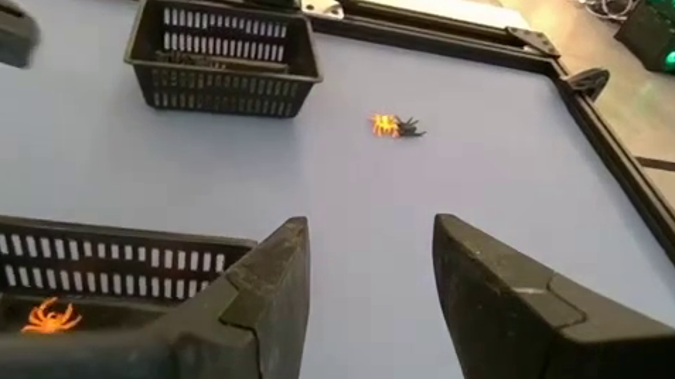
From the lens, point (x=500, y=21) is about 65.4 centimeters away.
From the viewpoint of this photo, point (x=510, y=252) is 8.5 centimeters away.
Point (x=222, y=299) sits 6.7 centimeters from the camera.
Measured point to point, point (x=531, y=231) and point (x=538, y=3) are 364.1 centimeters apart.
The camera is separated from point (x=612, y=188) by 45.9 centimeters.
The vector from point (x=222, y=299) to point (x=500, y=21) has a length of 68.9 centimeters.
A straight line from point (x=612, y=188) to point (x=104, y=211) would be 45.5 centimeters long.
